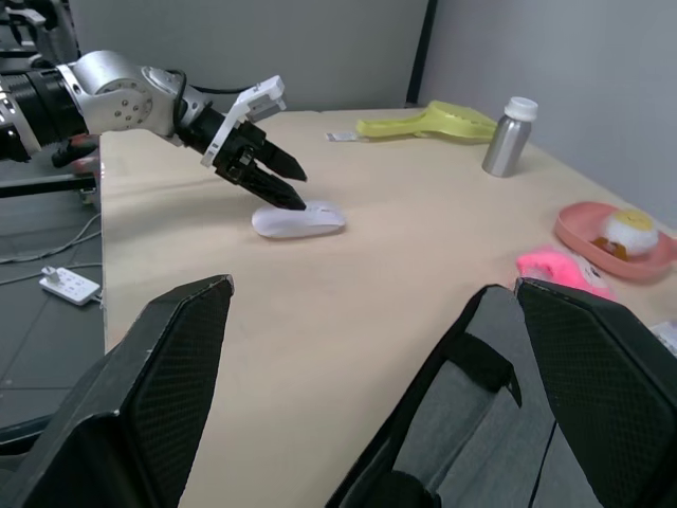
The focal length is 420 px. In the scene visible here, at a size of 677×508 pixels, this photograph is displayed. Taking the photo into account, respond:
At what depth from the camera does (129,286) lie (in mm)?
380

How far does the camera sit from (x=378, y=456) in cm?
25.9

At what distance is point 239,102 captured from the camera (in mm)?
412

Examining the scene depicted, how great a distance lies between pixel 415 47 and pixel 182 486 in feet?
3.27

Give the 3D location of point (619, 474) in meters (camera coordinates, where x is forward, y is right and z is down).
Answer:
(0.065, 0.045, 0.035)

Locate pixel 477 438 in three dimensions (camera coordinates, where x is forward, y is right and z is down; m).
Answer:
(0.267, 0.092, 0.120)

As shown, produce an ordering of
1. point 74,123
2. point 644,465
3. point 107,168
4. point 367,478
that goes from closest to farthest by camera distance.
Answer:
1. point 644,465
2. point 367,478
3. point 74,123
4. point 107,168

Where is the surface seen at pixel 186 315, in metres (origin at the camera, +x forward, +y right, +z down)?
(0.076, -0.027, 0.011)

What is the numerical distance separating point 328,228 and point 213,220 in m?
0.13

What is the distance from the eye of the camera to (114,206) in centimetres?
46.8

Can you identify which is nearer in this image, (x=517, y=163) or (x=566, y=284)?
(x=566, y=284)

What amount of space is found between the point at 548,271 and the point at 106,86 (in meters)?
0.46

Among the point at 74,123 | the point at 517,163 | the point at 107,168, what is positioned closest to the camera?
the point at 74,123

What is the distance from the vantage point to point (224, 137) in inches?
16.27

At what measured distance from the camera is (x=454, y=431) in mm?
268

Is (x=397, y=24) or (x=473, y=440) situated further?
(x=397, y=24)

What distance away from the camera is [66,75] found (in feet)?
1.15

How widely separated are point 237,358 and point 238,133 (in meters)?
0.23

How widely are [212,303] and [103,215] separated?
1.424 ft

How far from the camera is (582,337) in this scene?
76 millimetres

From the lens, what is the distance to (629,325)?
0.232ft

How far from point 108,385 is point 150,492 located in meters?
0.02

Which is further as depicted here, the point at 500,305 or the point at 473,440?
the point at 500,305
